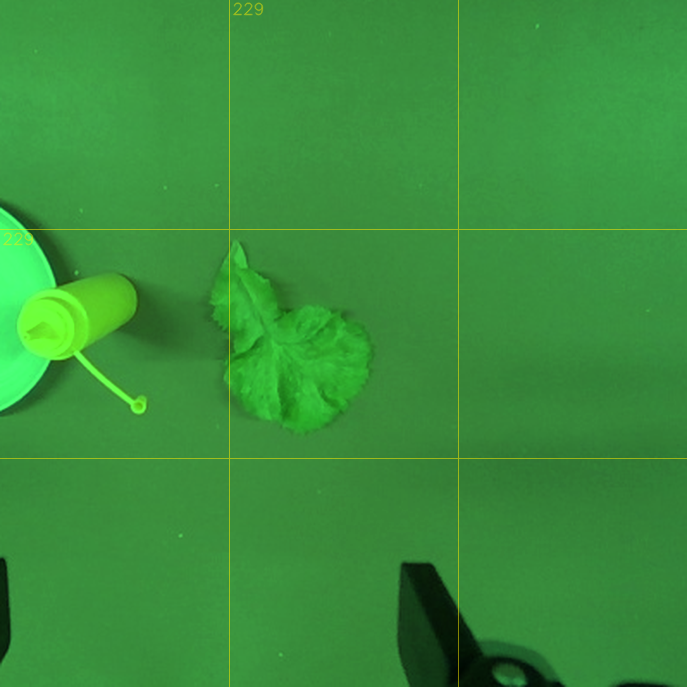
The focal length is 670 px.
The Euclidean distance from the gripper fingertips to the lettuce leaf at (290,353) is four hundred three millimetres.
